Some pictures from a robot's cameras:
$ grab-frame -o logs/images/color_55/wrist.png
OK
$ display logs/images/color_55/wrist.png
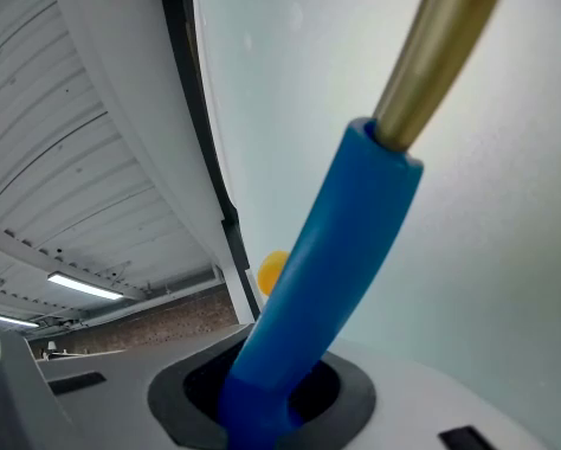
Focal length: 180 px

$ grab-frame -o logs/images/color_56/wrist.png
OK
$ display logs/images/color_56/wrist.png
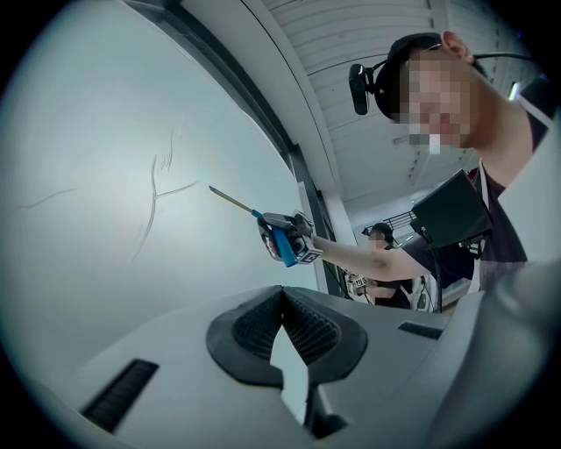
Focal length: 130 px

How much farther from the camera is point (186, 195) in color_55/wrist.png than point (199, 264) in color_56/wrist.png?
934 mm.
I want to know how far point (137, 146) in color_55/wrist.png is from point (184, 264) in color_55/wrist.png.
1777 mm.
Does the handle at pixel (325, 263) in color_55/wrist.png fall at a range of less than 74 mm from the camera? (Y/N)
Y.
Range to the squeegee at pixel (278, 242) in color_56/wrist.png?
303 mm.
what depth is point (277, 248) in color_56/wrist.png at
306 mm.
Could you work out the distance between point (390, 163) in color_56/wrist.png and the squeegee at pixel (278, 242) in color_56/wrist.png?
2636 mm.
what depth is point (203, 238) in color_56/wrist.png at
226 mm.
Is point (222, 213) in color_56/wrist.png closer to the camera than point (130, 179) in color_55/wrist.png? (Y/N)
Y.
